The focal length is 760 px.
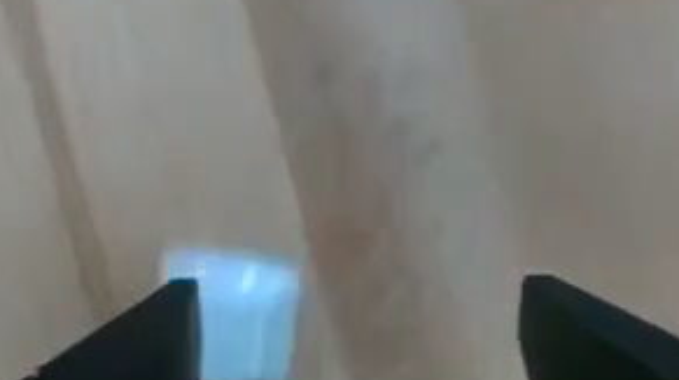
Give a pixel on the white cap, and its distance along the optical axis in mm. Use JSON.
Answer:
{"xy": [229, 318], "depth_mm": 152}

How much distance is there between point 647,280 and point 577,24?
0.208 feet

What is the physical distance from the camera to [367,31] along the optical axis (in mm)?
168

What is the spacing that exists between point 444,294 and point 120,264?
0.237 feet

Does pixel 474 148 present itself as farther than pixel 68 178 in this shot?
Yes

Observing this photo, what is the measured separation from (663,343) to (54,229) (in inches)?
4.56

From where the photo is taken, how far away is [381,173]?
17.0 centimetres

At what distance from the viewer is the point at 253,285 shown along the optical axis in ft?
0.515

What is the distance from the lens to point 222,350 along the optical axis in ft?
0.492

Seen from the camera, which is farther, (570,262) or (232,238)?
(570,262)

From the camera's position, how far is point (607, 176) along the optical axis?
18.3 cm

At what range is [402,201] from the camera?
0.171 m

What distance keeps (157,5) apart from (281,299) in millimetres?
67

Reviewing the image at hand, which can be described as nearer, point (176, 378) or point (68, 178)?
point (176, 378)

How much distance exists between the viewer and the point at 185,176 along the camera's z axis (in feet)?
0.520

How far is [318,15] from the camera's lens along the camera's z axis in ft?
0.541

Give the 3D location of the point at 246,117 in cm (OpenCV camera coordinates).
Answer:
(-2.0, -1.6, 16.2)

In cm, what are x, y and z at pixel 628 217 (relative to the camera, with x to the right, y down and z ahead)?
(6.8, 0.7, 18.5)
